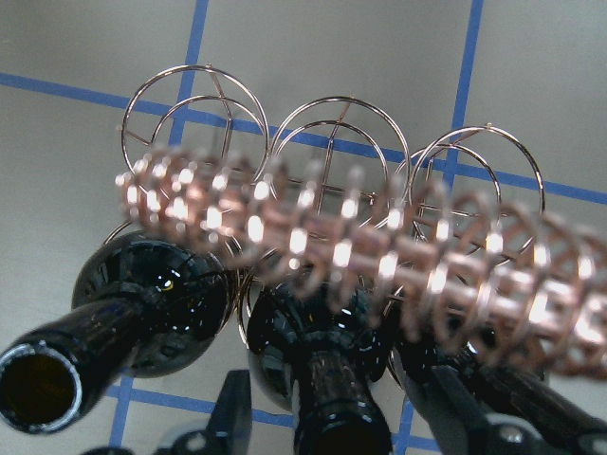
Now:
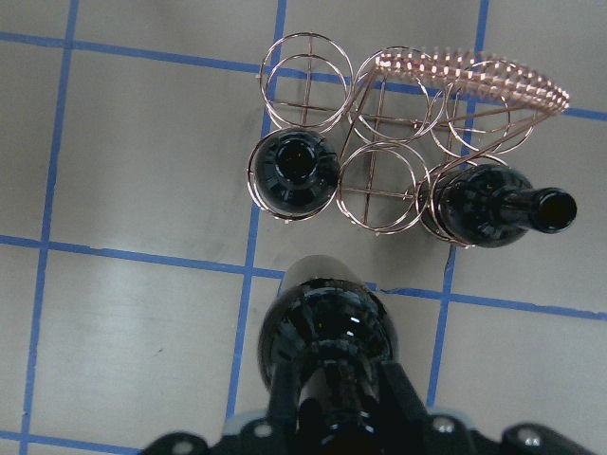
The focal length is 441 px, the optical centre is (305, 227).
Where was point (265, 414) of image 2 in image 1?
on the gripper
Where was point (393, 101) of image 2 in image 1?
[341, 166]
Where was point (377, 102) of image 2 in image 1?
[323, 165]
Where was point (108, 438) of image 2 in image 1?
out of view
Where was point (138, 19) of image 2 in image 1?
out of view
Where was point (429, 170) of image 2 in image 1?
hidden
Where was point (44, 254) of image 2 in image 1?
out of view
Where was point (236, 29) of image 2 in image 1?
[131, 54]
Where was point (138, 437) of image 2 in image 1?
out of view
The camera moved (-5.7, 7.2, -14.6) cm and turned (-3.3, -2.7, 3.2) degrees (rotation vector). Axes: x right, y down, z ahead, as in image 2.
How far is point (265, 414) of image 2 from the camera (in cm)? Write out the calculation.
Match in image 1: it moves with the camera, so can't triangulate
Depth ≈ 12.1 cm
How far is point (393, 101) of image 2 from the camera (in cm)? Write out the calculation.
Match in image 1: (341, 166)
Lens distortion: small
Without the rotation = (341, 166) rotated by (3.3, 2.7, -3.2) degrees = (358, 137)
Shift in y = 137 − 101 = 36 px
Pixels from centre = 137 − 227 = -90 px
Depth = (focal length × move down − pixels from centre × move ahead) ÷ shift = (441 × 7.2 − (-90) × (-14.6)) ÷ 36 = (3175.2 − 1314) ÷ 36 = 1861.2 ÷ 36 = 51.7 cm
